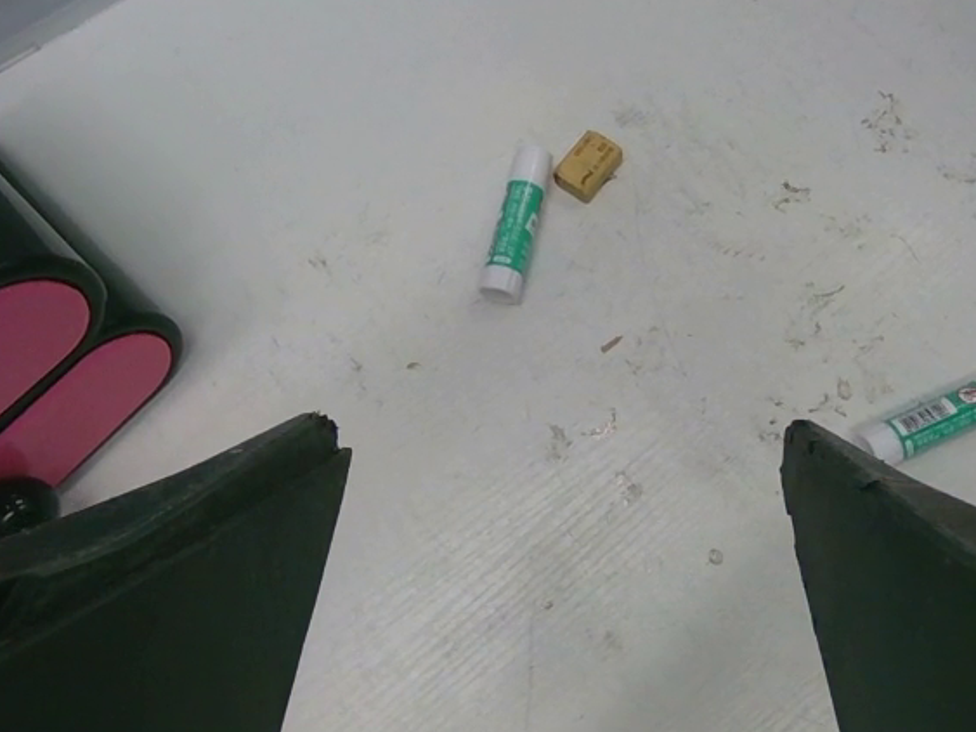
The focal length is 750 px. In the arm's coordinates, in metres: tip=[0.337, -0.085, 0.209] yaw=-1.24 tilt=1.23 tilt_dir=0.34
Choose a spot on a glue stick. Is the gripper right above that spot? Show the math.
Glue stick: at (503, 276)
Going straight down, the gripper lands at: (587, 535)
Offset right in the picture ≈ -0.041 m
Offset up in the picture ≈ 0.119 m
Picture right, in the arm's axes = (cos(yaw), sin(yaw)) = (cos(-1.24), sin(-1.24)) = (0.325, -0.946)
Picture up, in the arm's axes = (-sin(yaw), cos(yaw)) = (0.946, 0.325)
Move = offset right × picture right + offset up × picture up = -0.041 × (0.325, -0.946) + 0.119 × (0.946, 0.325) = (0.099, 0.077) m
Target = tip + move = (0.337, -0.085) + (0.099, 0.077) = (0.436, -0.008) m
Length of the move = √(0.099² + 0.077²) = 0.125 m
Lined up (within 0.02 m)? 0.125 ≥ 0.02, so no
